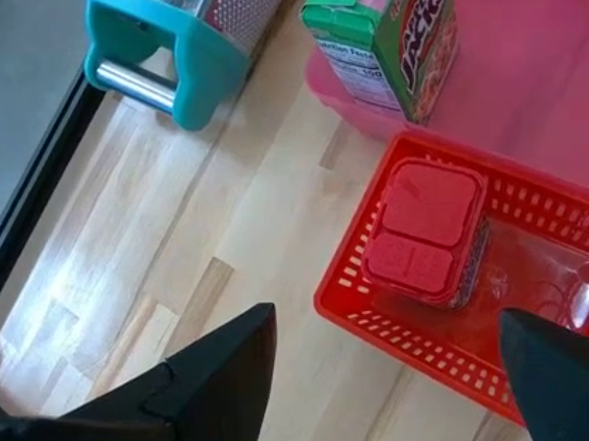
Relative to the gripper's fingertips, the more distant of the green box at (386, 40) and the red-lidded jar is the green box.
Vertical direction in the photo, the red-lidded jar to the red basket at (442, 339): down.
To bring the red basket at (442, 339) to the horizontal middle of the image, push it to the left.
